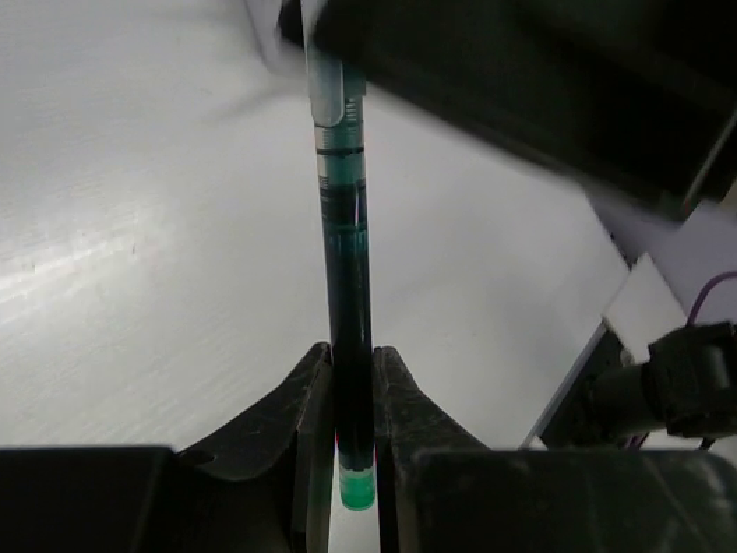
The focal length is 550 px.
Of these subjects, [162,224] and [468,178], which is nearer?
[162,224]

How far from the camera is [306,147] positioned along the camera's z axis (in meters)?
0.412

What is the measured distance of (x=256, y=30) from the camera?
1.378ft

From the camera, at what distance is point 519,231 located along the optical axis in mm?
555

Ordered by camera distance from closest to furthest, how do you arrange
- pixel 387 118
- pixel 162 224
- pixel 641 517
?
pixel 641 517
pixel 162 224
pixel 387 118

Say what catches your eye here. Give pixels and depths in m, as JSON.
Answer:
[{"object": "green pen", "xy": [345, 231], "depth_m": 0.114}]

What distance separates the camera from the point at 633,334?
2.021ft

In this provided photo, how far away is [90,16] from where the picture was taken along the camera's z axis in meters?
0.340

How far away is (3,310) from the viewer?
0.253 m

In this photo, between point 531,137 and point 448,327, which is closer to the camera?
point 531,137

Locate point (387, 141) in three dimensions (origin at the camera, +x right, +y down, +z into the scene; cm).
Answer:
(1.6, -11.6, 47.4)

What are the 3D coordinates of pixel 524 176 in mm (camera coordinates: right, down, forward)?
(171, -109, 601)

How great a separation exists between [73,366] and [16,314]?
3.5cm

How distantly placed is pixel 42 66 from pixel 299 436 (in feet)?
1.041

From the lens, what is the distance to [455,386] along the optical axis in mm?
416

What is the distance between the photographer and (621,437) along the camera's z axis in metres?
0.488

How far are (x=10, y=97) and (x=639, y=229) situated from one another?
0.699 meters

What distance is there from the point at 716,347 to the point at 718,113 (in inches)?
14.43
